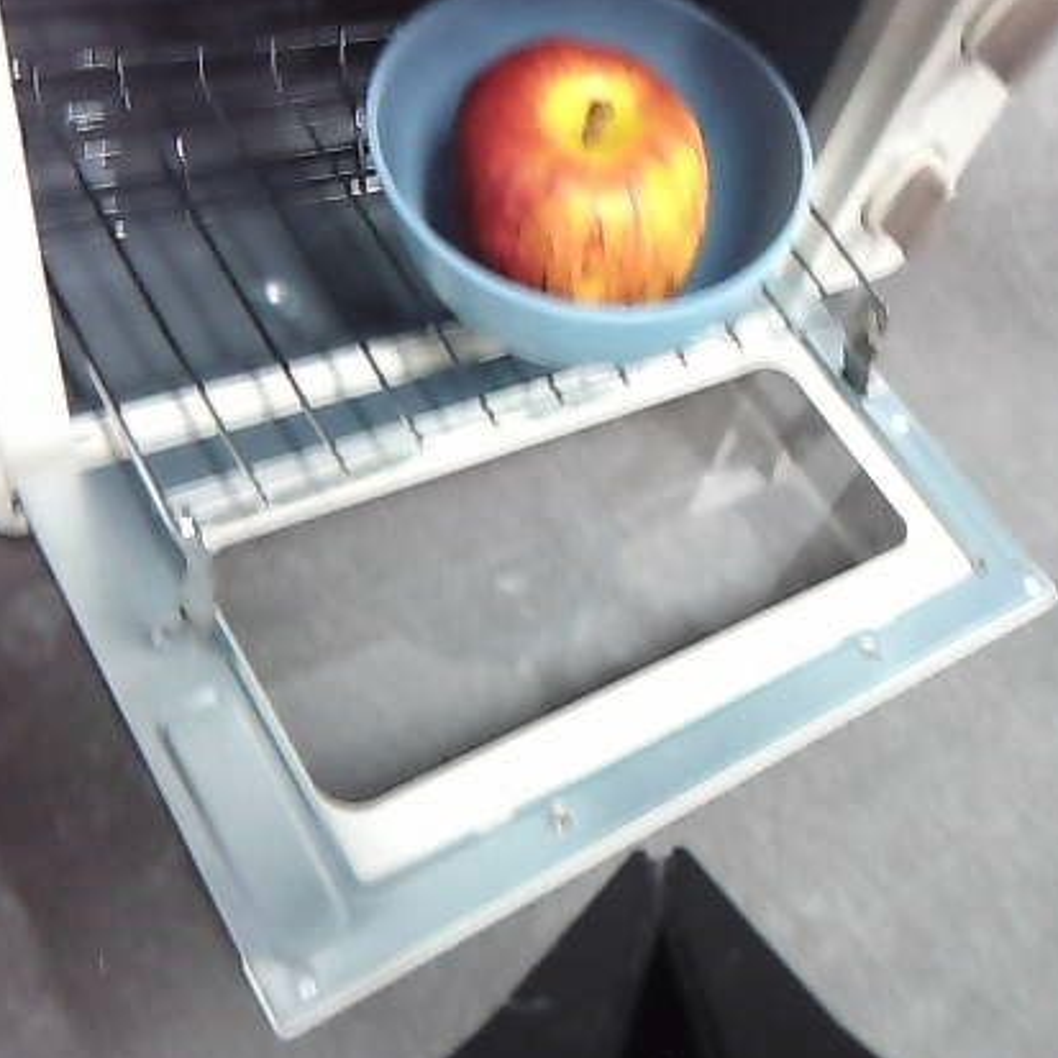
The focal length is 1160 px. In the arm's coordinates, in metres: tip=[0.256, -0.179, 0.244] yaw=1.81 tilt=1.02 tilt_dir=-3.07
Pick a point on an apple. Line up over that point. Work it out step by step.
Apple: at (585, 172)
Where the gripper would land: below the image
Gap right in the image ~ -0.001 m
Gap up in the image ~ 0.243 m
Image right, in the arm's axes = (cos(yaw), sin(yaw)) = (cos(1.81), sin(1.81)) = (-0.237, 0.972)
Image up, in the arm's axes = (-sin(yaw), cos(yaw)) = (-0.972, -0.237)
Move = gap right * image right + gap up * image up = -0.001 * (-0.237, 0.972) + 0.243 * (-0.972, -0.237) = (-0.236, -0.059) m
Target = tip + move = (0.256, -0.179) + (-0.236, -0.059) = (0.020, -0.238) m
Length of the move = sqrt((-0.236)**2 + (-0.059)**2) = 0.243 m
Lined up before the move (within 0.02 m)? 0.243 >= 0.02, so no
